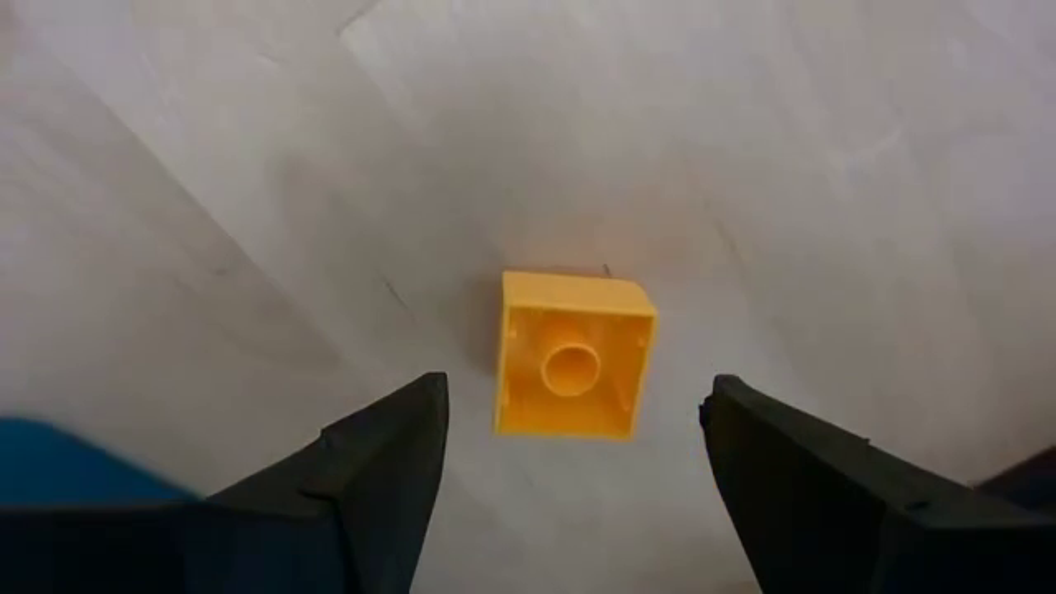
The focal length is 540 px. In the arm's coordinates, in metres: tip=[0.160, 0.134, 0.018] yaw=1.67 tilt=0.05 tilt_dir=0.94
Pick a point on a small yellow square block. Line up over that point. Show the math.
Small yellow square block: pixel (578, 319)
Where the gripper would land: (577, 376)
Gap right in the image ≈ 0.000 m
Gap up in the image ≈ 0.012 m
Image right, in the arm's axes = (cos(yaw), sin(yaw)) = (cos(1.67), sin(1.67)) = (-0.099, 0.995)
Image up, in the arm's axes = (-sin(yaw), cos(yaw)) = (-0.995, -0.099)
Move = gap right × image right + gap up × image up = 0.000 × (-0.099, 0.995) + 0.012 × (-0.995, -0.099) = (-0.012, -0.001) m
Goal = tip + move = (0.160, 0.134) + (-0.012, -0.001) = (0.148, 0.133) m
Length of the move = √((-0.012)² + (-0.001)²) = 0.012 m
Already lined up (within 0.02 m)? 0.012 < 0.02, so yes
